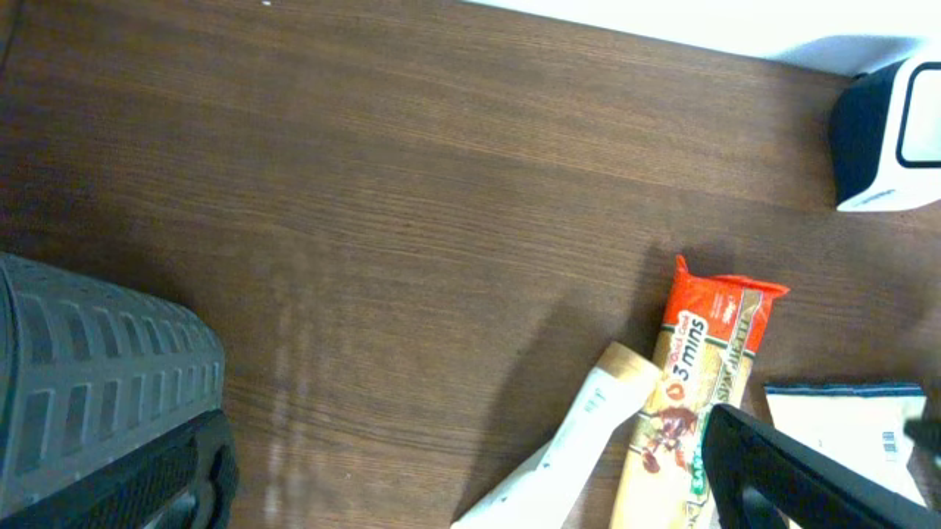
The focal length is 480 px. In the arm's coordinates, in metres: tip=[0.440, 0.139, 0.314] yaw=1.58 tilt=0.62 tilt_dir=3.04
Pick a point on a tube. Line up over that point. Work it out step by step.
Tube: at (590, 440)
Where the gripper would land: (441, 361)
Offset right in the picture ≈ 0.122 m
Offset up in the picture ≈ -0.061 m
Picture right, in the arm's axes = (cos(yaw), sin(yaw)) = (cos(1.58), sin(1.58)) = (-0.009, 1.000)
Picture up, in the arm's axes = (-sin(yaw), cos(yaw)) = (-1.000, -0.009)
Move = offset right · picture right + offset up · picture up = 0.122 · (-0.009, 1.000) + (-0.061) · (-1.000, -0.009) = (0.060, 0.123) m
Goal = tip + move = (0.440, 0.139) + (0.060, 0.123) = (0.500, 0.262) m
Distance to move = √(0.060² + 0.123²) = 0.137 m
Lined up already (within 0.02 m)? 0.137 ≥ 0.02, so no
